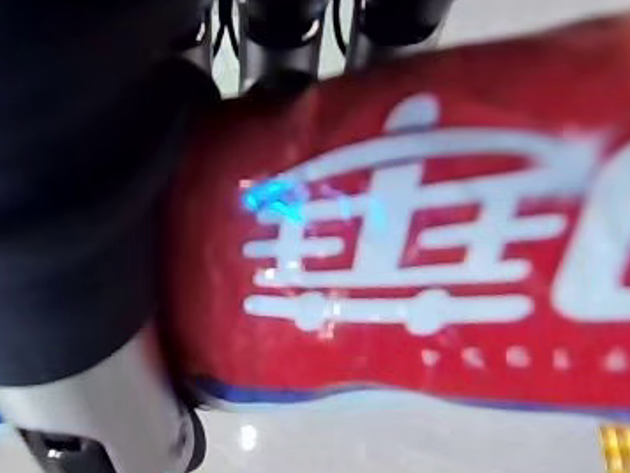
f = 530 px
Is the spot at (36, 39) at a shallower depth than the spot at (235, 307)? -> yep
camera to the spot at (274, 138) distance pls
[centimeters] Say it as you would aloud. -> seven centimetres
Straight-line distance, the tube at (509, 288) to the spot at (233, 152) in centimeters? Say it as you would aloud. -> four centimetres
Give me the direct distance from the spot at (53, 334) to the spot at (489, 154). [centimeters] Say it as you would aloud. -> five centimetres
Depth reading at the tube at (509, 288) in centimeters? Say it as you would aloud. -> six centimetres
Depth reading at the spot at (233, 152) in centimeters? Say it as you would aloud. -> seven centimetres
